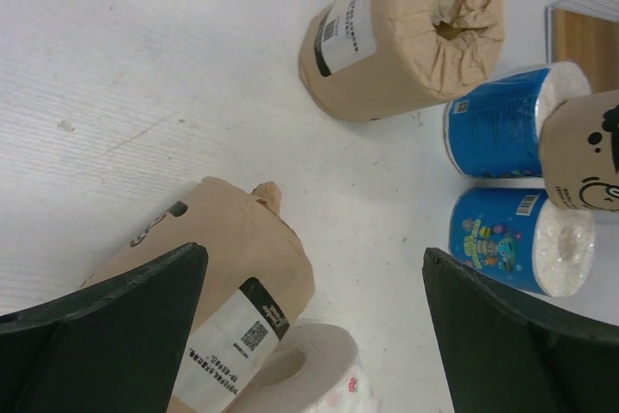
1. How far left or right should I steer the arm to line up with the printed brown roll at [615, 137], in centimetres?
22.0 centimetres right
2. How much space is there between your fingertips and the kraft roll at [389, 64], in centimetres?
About 15.5 centimetres
3. Is the printed brown roll at [615, 137] still farther away than 20 centimetres along the line the tool tip is pointing?
Nope
